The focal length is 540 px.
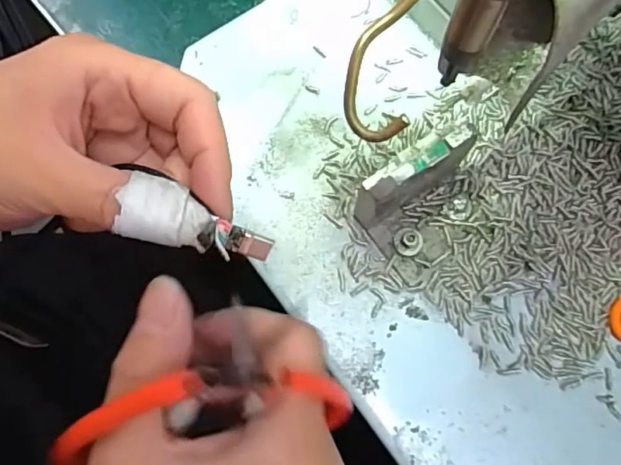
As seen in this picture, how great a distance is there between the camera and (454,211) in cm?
23.2

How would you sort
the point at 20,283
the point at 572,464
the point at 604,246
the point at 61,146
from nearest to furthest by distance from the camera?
the point at 61,146
the point at 572,464
the point at 604,246
the point at 20,283

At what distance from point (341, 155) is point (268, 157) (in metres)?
0.033

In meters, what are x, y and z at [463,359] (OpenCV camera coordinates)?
(0.063, 0.052, 0.218)

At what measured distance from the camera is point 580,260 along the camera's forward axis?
229mm

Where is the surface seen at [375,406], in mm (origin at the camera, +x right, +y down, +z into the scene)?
(26, 69, 213)

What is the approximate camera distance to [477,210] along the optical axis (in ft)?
0.766

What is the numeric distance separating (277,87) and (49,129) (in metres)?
0.115

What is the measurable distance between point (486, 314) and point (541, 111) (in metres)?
0.100

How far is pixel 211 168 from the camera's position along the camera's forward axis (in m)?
0.171

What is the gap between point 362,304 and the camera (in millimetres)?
225

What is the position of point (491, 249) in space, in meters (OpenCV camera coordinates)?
(0.078, 0.007, 0.230)

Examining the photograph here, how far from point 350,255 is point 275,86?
0.292 ft

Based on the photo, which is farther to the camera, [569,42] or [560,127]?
[560,127]

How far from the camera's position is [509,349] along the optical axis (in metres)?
0.219

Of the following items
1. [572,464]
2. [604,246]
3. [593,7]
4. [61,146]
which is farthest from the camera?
[604,246]

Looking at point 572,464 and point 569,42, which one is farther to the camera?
point 572,464

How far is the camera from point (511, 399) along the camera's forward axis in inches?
8.42

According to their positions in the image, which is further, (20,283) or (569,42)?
(20,283)

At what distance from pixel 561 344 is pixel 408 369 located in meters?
0.065

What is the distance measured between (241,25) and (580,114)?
6.53 inches

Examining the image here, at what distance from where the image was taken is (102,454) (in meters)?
0.152

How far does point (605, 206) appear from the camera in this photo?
0.769 feet
